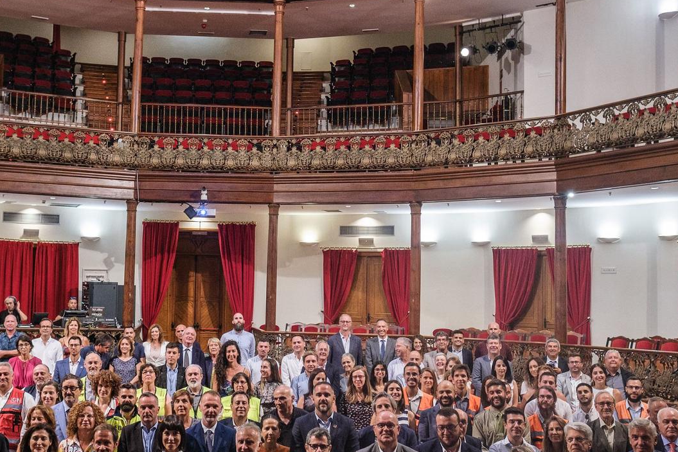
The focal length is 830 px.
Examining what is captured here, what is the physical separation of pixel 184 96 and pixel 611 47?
26.7ft

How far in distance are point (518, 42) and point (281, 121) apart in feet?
15.9

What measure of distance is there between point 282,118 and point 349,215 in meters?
2.69

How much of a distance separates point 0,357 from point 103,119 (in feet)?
32.9

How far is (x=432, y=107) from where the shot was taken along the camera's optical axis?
17.6 m

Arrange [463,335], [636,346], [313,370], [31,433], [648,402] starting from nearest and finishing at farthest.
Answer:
[31,433] → [648,402] → [313,370] → [463,335] → [636,346]

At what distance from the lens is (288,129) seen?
52.7ft

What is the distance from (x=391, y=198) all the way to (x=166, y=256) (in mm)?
4961

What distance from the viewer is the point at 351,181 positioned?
14792 millimetres

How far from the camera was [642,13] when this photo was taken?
14850mm

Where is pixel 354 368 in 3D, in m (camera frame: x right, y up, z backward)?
(0.12, -1.23, -7.24)

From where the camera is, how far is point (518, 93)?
15781mm

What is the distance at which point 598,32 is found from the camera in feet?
50.4

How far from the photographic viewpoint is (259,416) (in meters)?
6.81

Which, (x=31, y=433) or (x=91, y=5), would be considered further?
(x=91, y=5)

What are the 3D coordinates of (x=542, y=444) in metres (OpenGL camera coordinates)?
(1.46, -1.58, -6.25)

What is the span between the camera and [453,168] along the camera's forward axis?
559 inches

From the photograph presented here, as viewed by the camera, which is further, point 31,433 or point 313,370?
point 313,370

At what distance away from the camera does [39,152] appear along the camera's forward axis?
540 inches

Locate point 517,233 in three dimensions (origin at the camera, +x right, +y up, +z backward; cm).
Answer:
(332, -15, -1619)

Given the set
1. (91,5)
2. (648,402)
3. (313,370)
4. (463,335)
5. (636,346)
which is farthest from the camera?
(91,5)

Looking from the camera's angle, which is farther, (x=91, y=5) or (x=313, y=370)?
(x=91, y=5)

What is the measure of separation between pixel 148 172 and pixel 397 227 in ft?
17.1
